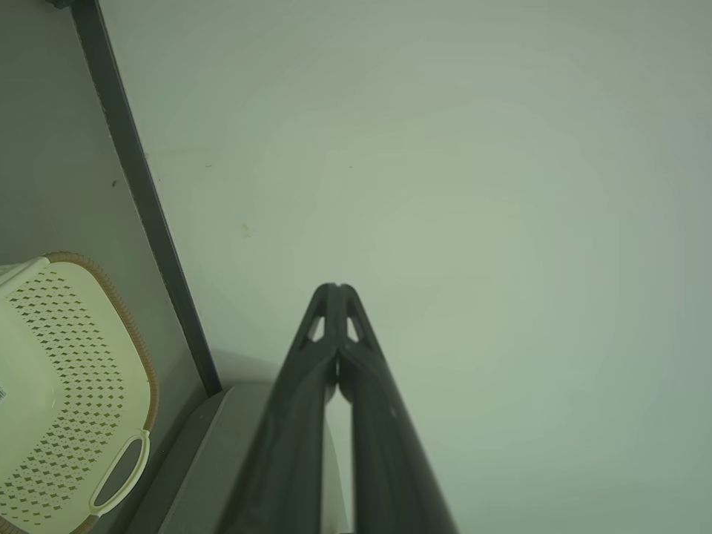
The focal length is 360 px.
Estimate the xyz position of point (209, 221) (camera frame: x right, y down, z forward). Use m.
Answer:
(-0.289, -0.090, 0.706)

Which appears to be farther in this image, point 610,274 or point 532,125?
point 610,274

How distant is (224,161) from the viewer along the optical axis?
2.140 feet

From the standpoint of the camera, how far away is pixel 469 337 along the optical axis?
76.4 centimetres

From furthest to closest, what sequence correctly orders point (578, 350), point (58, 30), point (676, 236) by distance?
point (578, 350)
point (676, 236)
point (58, 30)

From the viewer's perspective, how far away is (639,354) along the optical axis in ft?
2.420

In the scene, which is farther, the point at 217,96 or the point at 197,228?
the point at 197,228

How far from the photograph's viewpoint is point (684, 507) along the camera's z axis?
922mm

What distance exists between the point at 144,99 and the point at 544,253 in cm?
76.4

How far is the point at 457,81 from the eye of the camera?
0.570 metres

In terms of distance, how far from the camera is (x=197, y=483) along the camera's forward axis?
2.038 ft

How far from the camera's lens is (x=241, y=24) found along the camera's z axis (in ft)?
1.835

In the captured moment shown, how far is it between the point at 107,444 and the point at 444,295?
0.619 meters

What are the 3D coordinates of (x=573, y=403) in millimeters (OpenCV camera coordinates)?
(492, 309, 810)

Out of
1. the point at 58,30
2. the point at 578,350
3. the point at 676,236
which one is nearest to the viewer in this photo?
the point at 58,30

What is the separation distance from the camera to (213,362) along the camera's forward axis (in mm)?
869

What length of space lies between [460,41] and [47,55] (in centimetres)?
62.1

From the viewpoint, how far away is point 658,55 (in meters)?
0.527

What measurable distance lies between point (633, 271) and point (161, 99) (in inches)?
35.28

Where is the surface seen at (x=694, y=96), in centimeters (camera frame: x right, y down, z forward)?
(50.0, -25.3, 54.4)

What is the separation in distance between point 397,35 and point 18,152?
0.568m

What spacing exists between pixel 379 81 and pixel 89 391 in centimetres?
65.6

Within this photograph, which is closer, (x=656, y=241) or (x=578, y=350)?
(x=656, y=241)
